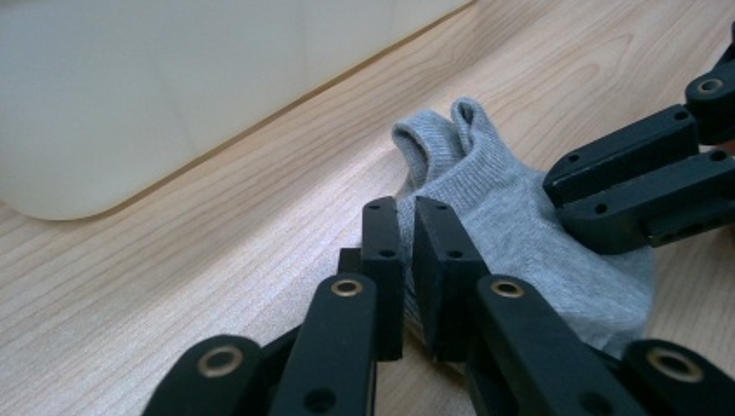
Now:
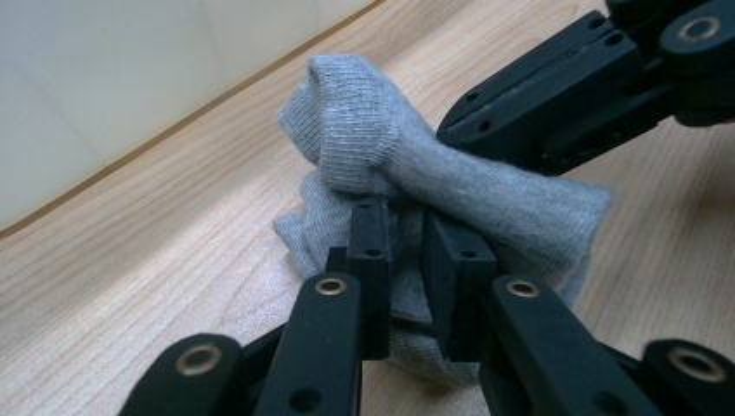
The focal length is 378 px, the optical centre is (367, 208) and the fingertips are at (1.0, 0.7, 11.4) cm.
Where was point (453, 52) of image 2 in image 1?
[514, 73]
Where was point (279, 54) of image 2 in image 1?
[352, 64]
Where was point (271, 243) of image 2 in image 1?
[354, 240]
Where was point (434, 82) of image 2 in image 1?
[499, 99]
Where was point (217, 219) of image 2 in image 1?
[302, 214]
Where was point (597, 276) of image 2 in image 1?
[668, 293]
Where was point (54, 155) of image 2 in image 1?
[159, 144]
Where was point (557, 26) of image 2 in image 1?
[614, 54]
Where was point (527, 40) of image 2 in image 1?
[585, 66]
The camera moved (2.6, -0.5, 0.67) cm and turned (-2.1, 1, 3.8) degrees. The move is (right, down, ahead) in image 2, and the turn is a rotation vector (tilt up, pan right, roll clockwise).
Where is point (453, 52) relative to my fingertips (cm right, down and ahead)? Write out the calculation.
Match in image 1: (514, 73)
Lens distortion: small
Corrected for the turn = (514, 73) rotated by (2.1, -1, -3.8) degrees = (499, 49)
Parallax in x = 499 - 453 = 46 px
Pixels from centre = 499 - 367 = 132 px
Depth = (focal length × move right - pixels from centre × move ahead) / parallax = (378 × 2.6 - 132 × 0.67) / 46 = (982.8 - 88.44) / 46 = 894.36 / 46 = 19.4 cm
Right of the camera = (x - centre x) × depth / focal length = (453 - 367) × 19.4 / 378 = 4.4 cm
Down from the camera = (y - centre y) × depth / focal length = (52 - 208) × 19.4 / 378 = -8.0 cm
From the fingertips = (right, down, depth) - fingertips = (4.4, -8.0, 19.4) - (1.0, 0.7, 11.4) = (3.4, -8.7, 8.0) cm
Between the fingers? no
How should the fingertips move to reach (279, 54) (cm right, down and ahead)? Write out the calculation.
Match in image 1: (352, 64)
Lens distortion: small
Corrected for the turn = (352, 64) rotated by (2.1, -1, -3.8) degrees = (335, 49)
Parallax in x = 335 - 279 = 56 px
Pixels from centre = 335 - 367 = -32 px
Depth = (focal length × move right - pixels from centre × move ahead) / parallax = (378 × 2.6 - (-32) × 0.67) / 56 = (982.8 - (-21.44)) / 56 = 1004.24 / 56 = 17.9 cm
Right of the camera = (x - centre x) × depth / focal length = (279 - 367) × 17.9 / 378 = -4.2 cm
Down from the camera = (y - centre y) × depth / focal length = (54 - 208) × 17.9 / 378 = -7.3 cm
From the fingertips = (right, down, depth) - fingertips = (-4.2, -7.3, 17.9) - (1.0, 0.7, 11.4) = (-5.2, -8.0, 6.5) cm
Between the fingers? no
